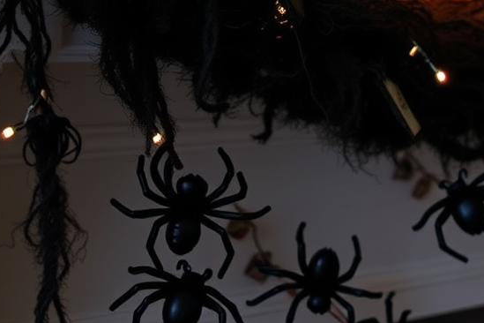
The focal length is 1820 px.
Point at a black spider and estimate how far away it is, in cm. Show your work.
Pixel: (188, 206)
Opposite edges: (111, 197), (266, 214)
Span in the image = √((266 - 111)² + (214 - 197)²) = 156 px
Physical span ≈ 10.0 cm
Distance from the camera = focal length · physical span / span in the image = 1820 · 10.0 / 156 = 116.7 cm
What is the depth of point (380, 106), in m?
1.285
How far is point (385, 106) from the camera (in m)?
1.283
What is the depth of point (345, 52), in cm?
124.0
